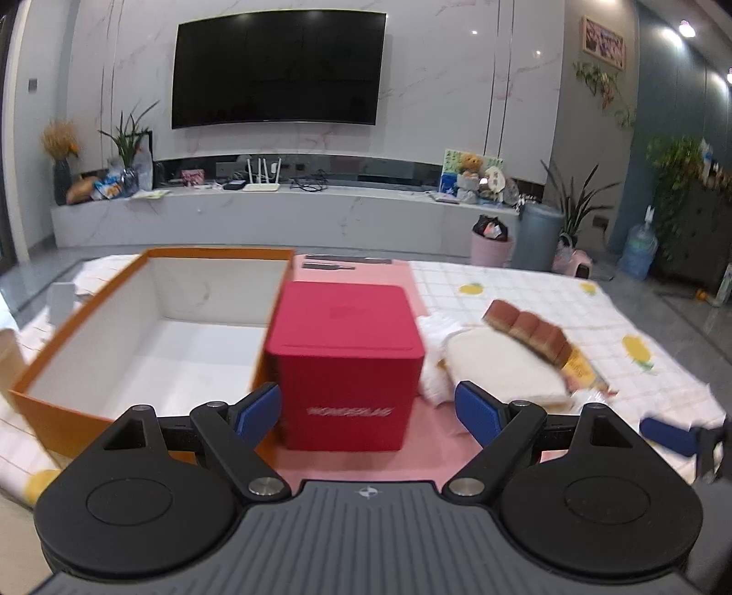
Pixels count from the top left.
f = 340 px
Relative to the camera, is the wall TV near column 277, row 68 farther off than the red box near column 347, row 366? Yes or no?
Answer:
Yes.
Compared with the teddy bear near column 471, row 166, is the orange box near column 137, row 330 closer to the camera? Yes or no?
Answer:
Yes.
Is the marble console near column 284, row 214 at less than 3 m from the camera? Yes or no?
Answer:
Yes.
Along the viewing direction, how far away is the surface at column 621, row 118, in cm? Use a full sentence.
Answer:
The surface at column 621, row 118 has a depth from the camera of 170 cm.
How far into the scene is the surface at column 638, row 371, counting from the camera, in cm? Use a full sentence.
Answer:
The z-distance from the camera to the surface at column 638, row 371 is 42 cm.
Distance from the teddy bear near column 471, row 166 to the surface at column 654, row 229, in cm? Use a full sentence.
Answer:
The direct distance between the surface at column 654, row 229 and the teddy bear near column 471, row 166 works out to 171 cm.
